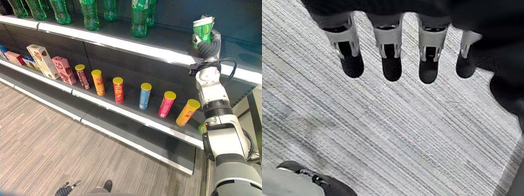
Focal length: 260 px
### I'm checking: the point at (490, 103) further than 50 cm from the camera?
yes

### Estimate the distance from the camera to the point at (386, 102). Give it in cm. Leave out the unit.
65.4

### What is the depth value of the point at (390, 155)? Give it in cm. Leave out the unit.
63.0

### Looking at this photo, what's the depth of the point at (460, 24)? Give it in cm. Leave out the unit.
6.3

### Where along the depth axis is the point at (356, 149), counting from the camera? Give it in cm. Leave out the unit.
61.0

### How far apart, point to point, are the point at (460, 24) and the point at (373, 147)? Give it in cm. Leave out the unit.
57.9

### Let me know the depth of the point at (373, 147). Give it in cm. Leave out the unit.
62.2

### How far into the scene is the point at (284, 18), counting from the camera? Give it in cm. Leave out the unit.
62.4

